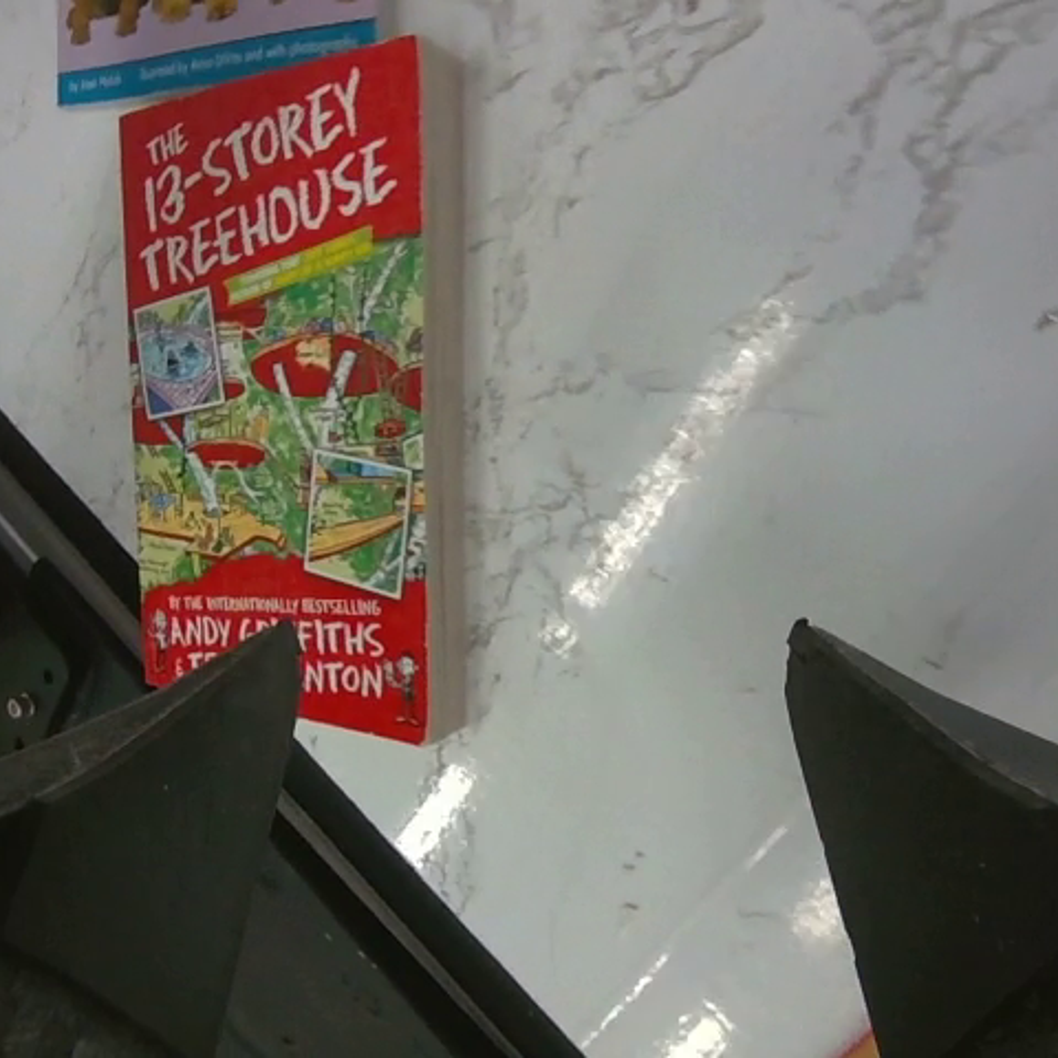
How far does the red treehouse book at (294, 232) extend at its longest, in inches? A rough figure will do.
8 inches

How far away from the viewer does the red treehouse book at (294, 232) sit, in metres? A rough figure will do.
0.26 metres

